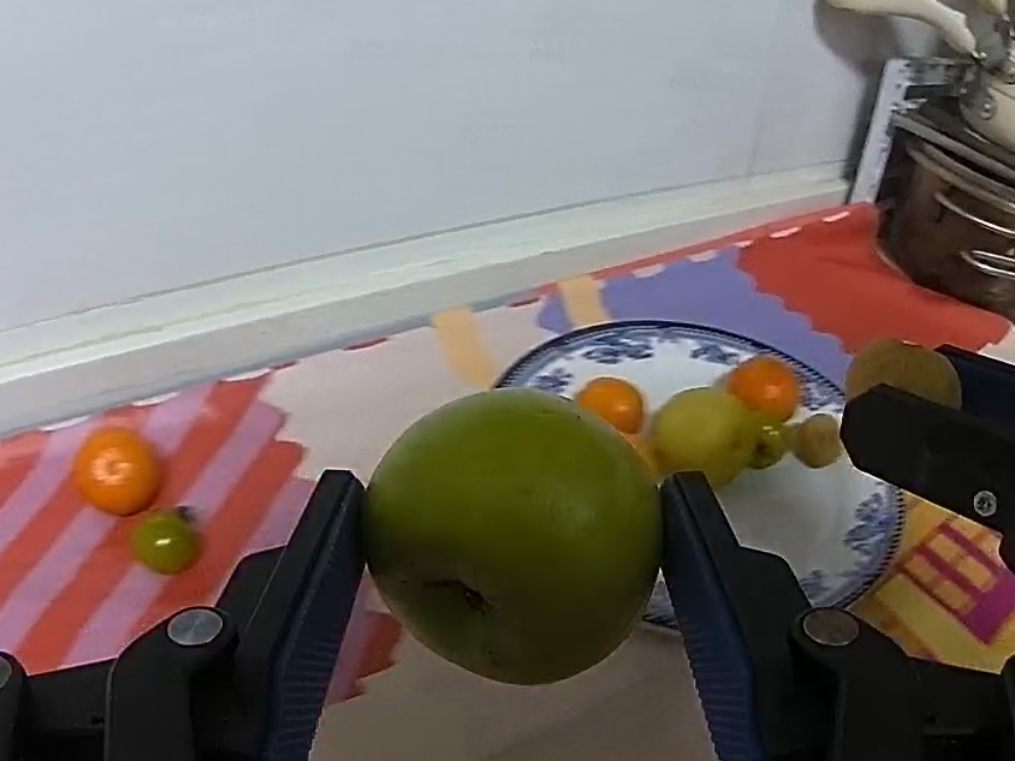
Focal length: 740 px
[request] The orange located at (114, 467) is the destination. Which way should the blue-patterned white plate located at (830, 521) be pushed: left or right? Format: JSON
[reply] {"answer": "left"}
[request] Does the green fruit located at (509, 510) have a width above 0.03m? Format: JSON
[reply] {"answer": true}
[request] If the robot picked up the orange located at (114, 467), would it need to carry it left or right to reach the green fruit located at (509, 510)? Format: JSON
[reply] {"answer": "right"}
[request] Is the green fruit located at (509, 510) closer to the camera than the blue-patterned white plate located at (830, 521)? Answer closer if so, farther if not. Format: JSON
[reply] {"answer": "closer"}
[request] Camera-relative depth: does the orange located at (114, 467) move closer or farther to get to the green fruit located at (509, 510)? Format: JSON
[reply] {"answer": "closer"}
